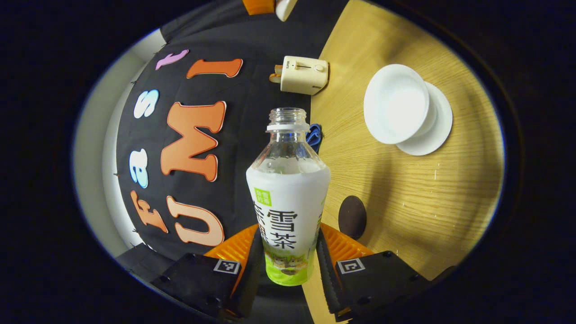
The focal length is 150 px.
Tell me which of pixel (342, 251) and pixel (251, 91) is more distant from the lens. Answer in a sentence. Pixel (251, 91) is further.
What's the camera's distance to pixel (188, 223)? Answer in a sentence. It's 529 mm away.
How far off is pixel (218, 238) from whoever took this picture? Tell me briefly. Approximately 546 mm.
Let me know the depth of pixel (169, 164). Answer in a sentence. That's 490 mm.
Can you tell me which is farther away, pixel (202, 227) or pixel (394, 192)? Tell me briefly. Pixel (202, 227), by depth.
